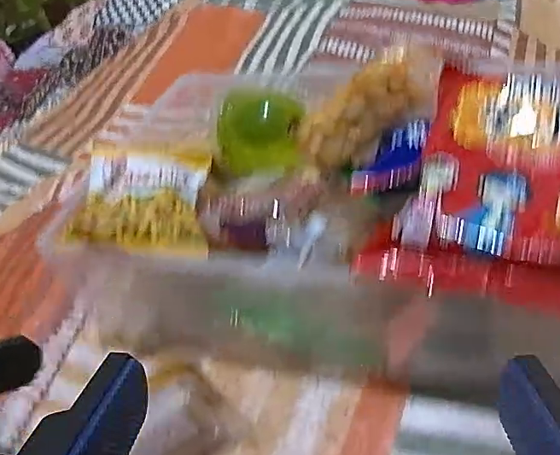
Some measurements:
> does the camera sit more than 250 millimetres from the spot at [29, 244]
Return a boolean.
True
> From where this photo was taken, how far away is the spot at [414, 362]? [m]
0.201 metres.
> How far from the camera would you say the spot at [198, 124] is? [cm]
32.8 centimetres.
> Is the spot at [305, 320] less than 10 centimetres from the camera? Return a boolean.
False
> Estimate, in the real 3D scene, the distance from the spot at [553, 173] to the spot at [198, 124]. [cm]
22.5 centimetres.
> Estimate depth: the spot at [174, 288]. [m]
0.215 metres.
